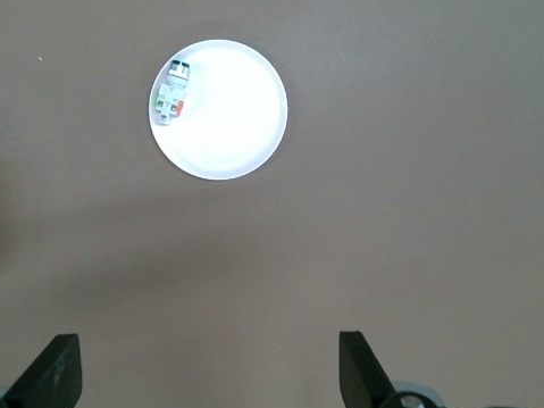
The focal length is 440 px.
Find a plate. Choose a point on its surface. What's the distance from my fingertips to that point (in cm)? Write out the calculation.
Where the fingertips would meet: pixel (209, 341), depth ≈ 16.4 cm
Plate: pixel (227, 131), depth ≈ 60.6 cm
Forward = object depth − fingertip depth = 60.6 − 16.4 = 44.2 cm
Right of the fingertips ≈ -0.4 cm
Down from the fingertips ≈ -12.8 cm
Total distance = √(forward² + right² + down²) = √(44.2² + (-0.4)² + (-12.8)²) = 46.0 cm
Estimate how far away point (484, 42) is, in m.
0.593
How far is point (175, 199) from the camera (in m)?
0.621
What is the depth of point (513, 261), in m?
0.636
